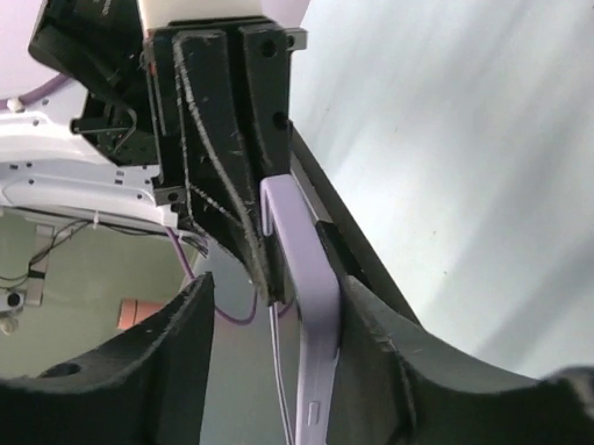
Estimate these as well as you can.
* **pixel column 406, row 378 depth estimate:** 7.0 cm
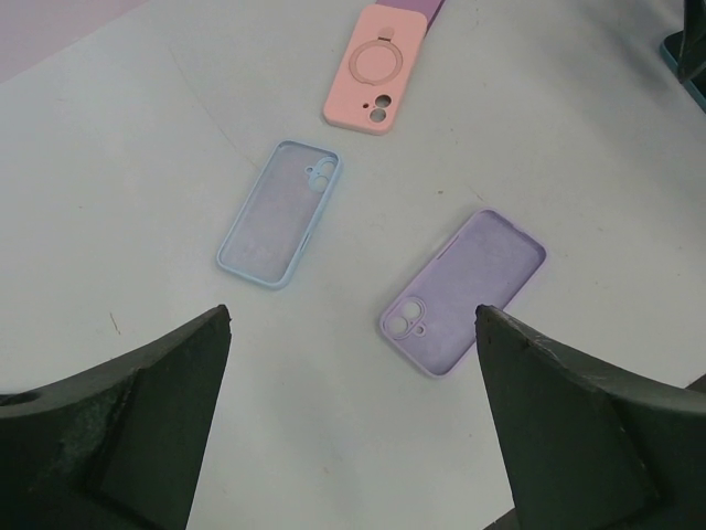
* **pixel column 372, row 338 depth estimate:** 37.3 cm
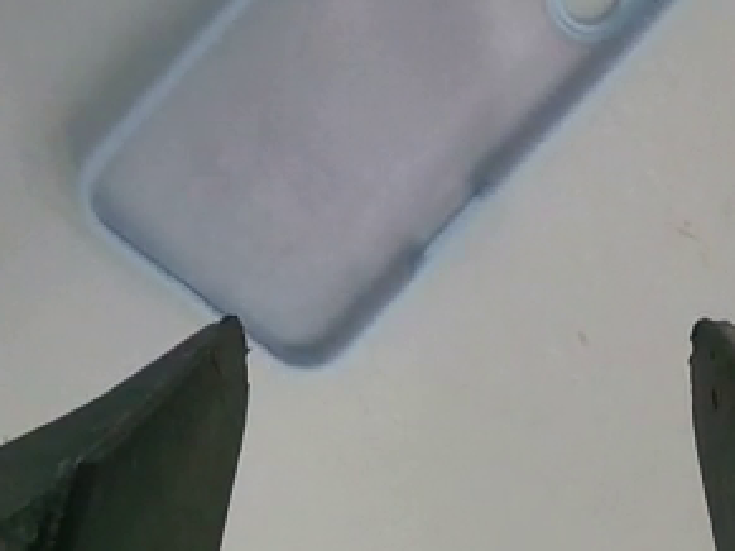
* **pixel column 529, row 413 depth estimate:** 26.5 cm
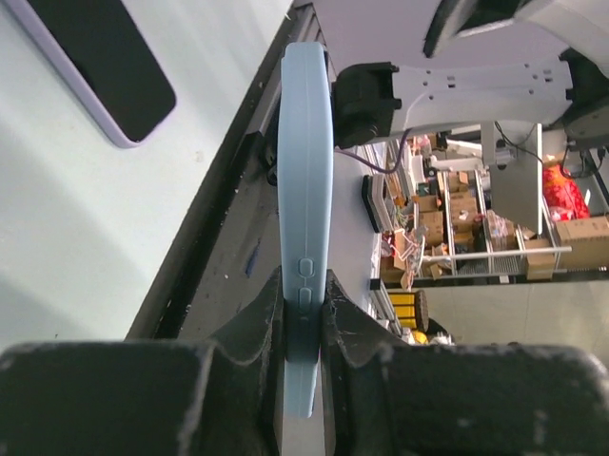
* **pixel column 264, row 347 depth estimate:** 7.3 cm
